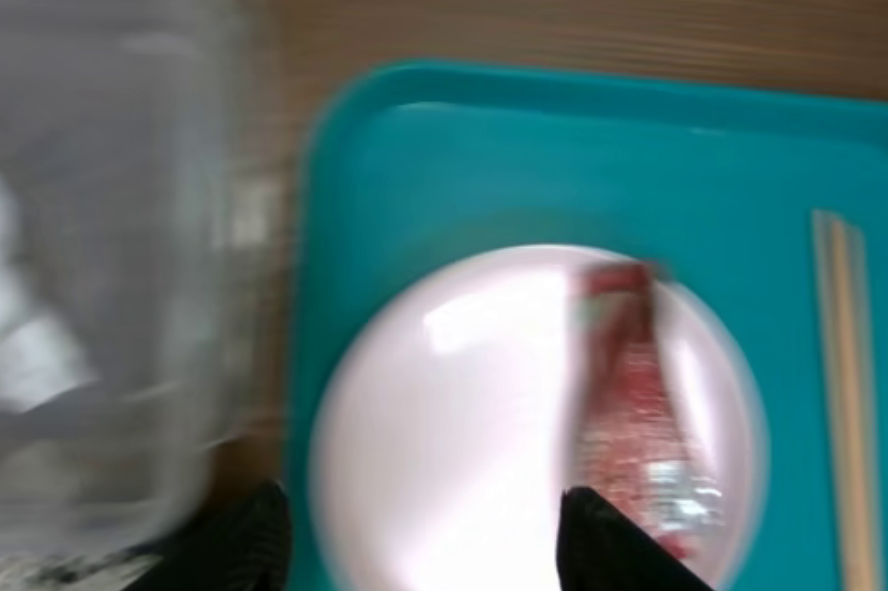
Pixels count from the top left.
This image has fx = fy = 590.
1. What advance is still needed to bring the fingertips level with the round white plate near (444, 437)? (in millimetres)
132 mm
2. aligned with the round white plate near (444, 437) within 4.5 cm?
no
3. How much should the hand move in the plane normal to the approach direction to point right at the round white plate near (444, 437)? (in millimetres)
right: 8 mm, down: 92 mm
